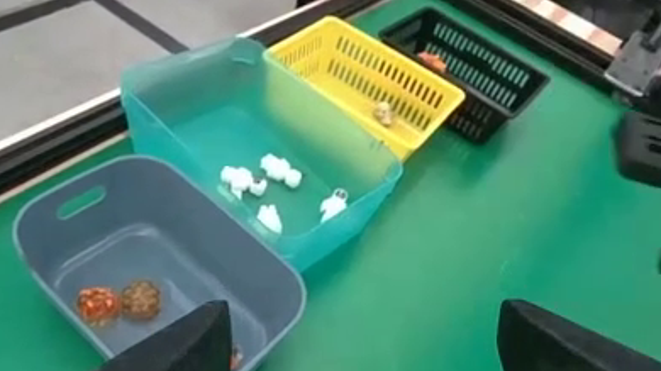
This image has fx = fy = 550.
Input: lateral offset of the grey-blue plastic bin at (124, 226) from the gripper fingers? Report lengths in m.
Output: Left: 0.140m.
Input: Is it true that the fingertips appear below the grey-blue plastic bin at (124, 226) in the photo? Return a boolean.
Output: True.
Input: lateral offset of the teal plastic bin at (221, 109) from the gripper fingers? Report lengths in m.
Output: Left: 0.094m.
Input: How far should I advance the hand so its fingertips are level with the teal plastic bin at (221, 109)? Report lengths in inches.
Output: 15.6in.
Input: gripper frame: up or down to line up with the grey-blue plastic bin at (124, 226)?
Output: Down.
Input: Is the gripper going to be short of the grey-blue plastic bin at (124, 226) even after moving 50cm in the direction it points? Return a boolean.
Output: False
